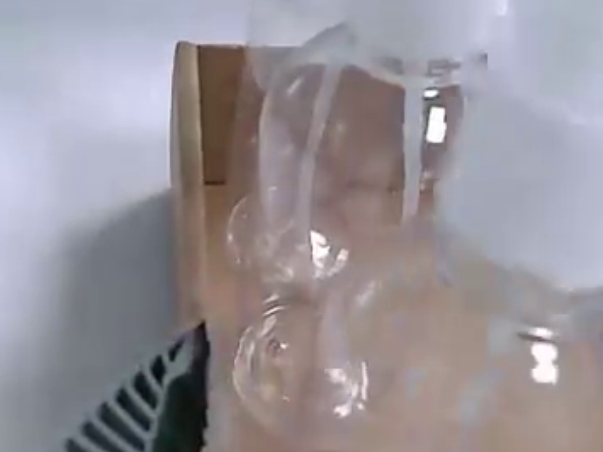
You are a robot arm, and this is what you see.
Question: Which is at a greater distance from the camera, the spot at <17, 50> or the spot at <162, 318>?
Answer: the spot at <17, 50>

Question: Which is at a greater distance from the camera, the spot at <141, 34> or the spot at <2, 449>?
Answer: the spot at <141, 34>

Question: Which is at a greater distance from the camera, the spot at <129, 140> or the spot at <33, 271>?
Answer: the spot at <129, 140>

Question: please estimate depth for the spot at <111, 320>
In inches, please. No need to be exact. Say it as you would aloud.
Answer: nine inches

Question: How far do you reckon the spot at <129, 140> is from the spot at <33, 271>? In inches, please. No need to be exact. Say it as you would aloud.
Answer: three inches

